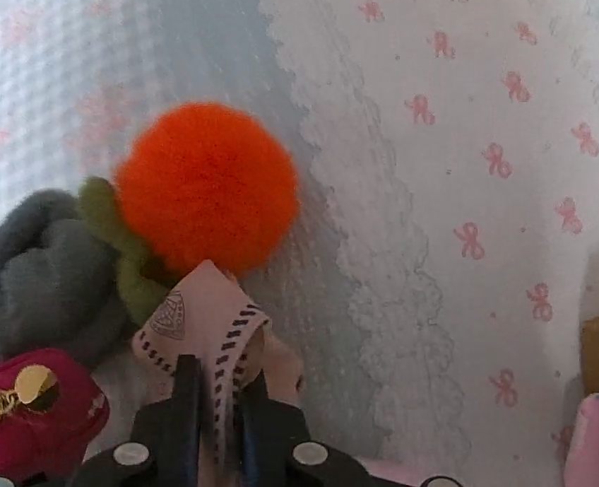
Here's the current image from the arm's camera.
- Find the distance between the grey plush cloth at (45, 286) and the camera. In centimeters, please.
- about 14.6 cm
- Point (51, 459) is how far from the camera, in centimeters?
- about 12.1 cm
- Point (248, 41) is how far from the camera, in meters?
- about 0.205 m
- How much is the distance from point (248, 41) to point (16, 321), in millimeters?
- about 173 mm
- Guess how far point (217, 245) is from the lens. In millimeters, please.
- about 148 mm
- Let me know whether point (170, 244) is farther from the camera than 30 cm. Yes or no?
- no
